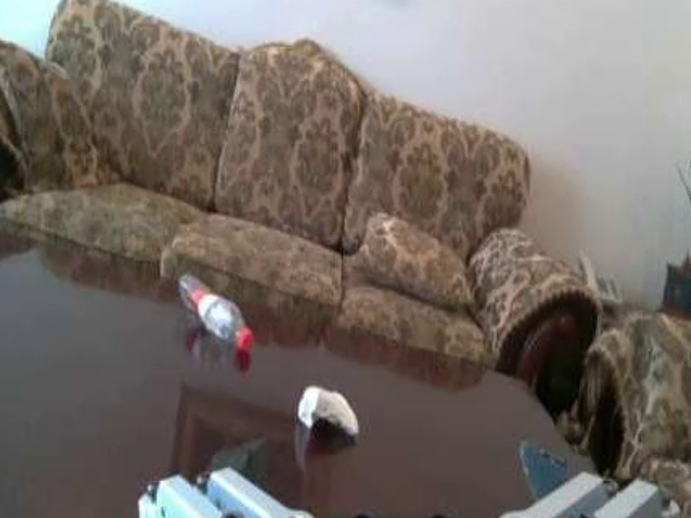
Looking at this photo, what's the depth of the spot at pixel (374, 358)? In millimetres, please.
1189 millimetres
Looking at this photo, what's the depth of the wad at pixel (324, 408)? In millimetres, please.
866 millimetres
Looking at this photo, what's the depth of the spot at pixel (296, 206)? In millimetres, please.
2184 millimetres
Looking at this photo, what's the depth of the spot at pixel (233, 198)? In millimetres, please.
2173 millimetres
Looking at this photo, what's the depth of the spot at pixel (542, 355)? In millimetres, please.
1713 millimetres
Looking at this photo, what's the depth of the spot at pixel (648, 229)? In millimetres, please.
2559 millimetres
